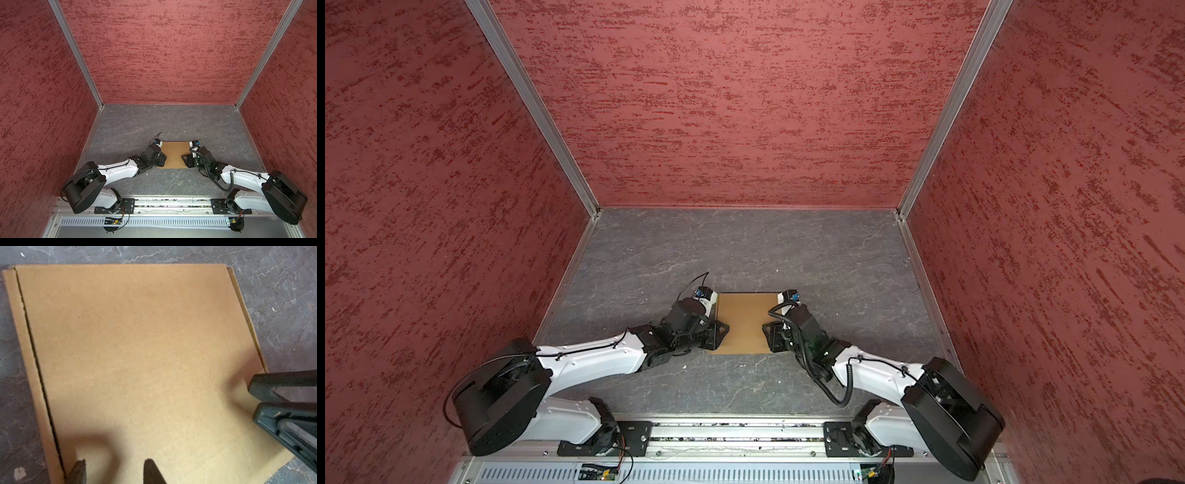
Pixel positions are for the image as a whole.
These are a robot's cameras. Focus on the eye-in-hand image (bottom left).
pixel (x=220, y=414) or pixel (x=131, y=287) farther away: Pixel (x=220, y=414).
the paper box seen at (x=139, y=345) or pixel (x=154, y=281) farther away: Pixel (x=154, y=281).
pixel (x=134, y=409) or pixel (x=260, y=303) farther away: Pixel (x=260, y=303).
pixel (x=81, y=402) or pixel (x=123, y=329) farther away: Pixel (x=123, y=329).
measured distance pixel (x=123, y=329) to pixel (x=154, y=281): 5 centimeters.
